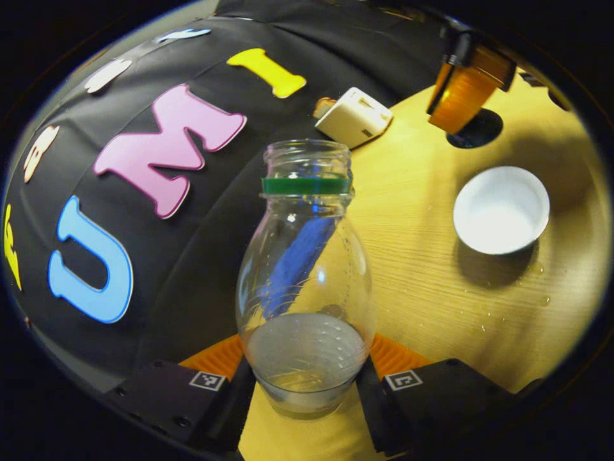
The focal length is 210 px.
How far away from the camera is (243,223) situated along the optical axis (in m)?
0.459

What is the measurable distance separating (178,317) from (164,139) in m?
0.478

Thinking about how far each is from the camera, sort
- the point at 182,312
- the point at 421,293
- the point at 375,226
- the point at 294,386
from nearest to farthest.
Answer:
the point at 294,386 < the point at 421,293 < the point at 375,226 < the point at 182,312

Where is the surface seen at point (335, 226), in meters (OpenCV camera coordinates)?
(0.010, -0.002, 0.074)

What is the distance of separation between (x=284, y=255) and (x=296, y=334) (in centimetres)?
3.6

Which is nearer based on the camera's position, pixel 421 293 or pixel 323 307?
pixel 323 307

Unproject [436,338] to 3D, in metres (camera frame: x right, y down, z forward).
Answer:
(0.115, 0.108, 0.132)

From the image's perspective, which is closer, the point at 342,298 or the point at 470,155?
the point at 342,298

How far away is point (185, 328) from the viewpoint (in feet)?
1.285

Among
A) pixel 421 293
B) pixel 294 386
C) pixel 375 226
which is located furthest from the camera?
pixel 375 226

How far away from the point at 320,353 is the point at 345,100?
524mm

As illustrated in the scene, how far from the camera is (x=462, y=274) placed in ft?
0.485

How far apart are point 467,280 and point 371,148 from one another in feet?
1.587

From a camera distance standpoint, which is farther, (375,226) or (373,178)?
(373,178)

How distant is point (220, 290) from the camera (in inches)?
17.38

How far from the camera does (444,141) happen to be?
0.252 metres

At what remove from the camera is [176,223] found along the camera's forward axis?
382 mm

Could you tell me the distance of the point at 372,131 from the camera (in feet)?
1.457

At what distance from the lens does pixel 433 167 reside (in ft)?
0.838

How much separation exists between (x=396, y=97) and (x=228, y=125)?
0.543 metres

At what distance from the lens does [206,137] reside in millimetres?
396

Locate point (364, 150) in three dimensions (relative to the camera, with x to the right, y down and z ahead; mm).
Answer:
(169, -268, 550)

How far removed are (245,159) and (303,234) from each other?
1.477 feet
